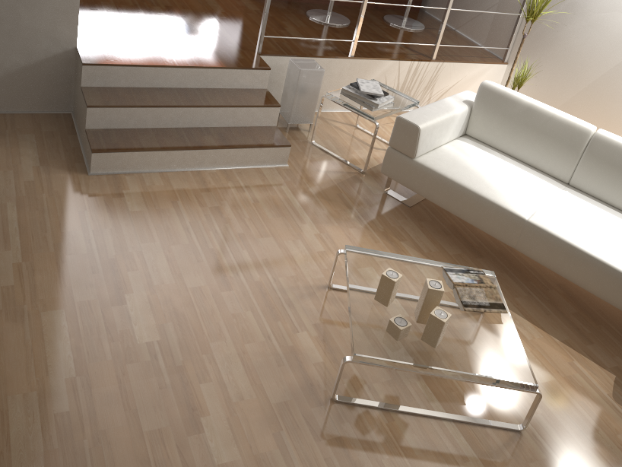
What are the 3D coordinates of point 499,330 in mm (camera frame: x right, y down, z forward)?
(791, 398, 2928)

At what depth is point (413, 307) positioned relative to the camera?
115 inches

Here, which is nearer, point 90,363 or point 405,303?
point 90,363

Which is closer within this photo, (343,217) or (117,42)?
(343,217)

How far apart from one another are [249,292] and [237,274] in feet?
0.42

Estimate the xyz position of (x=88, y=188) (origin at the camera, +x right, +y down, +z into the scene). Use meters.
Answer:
(-1.19, -0.24, 3.55)

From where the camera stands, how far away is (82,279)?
2993 mm

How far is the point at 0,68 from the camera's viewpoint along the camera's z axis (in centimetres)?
382

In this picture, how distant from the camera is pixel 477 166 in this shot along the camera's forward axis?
3.83 meters

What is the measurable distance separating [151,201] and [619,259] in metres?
2.38

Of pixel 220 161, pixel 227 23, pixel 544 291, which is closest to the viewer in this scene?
pixel 544 291

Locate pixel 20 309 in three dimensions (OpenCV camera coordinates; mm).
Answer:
(-1183, 302, 2779)

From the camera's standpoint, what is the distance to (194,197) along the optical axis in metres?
3.69

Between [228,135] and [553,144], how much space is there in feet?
6.36

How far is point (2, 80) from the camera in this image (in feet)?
12.7

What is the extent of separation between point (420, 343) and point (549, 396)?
707mm

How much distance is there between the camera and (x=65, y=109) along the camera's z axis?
4146 millimetres

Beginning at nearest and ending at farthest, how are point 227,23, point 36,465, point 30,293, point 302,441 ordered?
1. point 36,465
2. point 302,441
3. point 30,293
4. point 227,23

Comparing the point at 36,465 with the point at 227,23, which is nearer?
the point at 36,465

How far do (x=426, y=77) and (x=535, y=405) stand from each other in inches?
122

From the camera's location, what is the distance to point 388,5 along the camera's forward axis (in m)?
6.17

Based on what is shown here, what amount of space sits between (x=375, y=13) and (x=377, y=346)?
4116mm

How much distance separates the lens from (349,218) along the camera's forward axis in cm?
386
